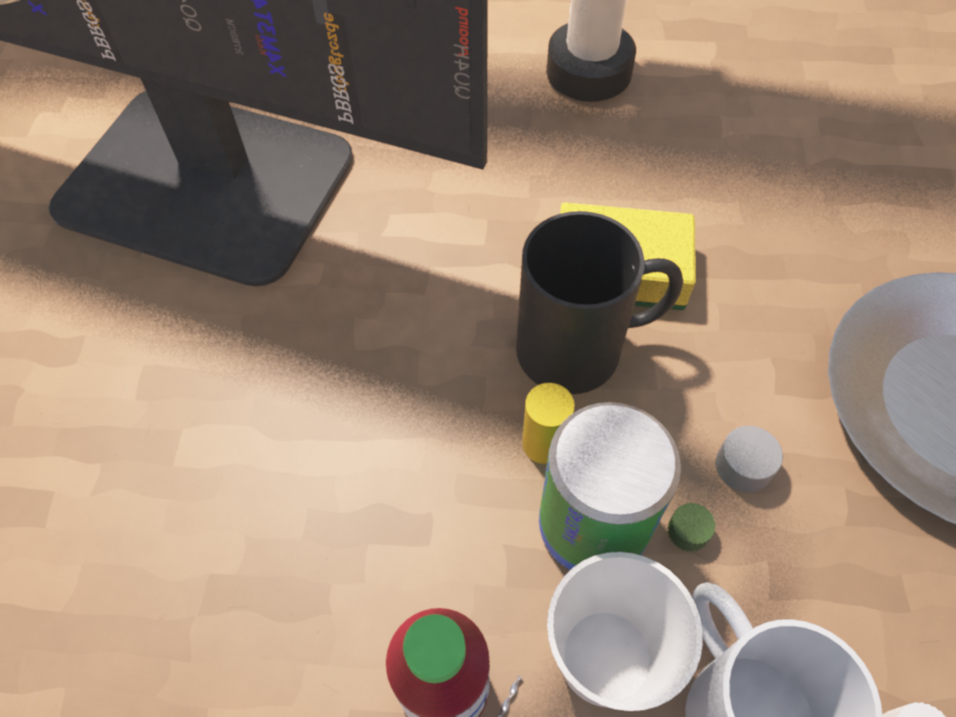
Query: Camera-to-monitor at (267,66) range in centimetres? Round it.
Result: ~56 cm
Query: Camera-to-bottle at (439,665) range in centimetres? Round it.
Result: ~40 cm
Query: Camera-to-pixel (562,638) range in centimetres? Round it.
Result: ~50 cm
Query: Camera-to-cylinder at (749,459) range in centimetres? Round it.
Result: ~55 cm
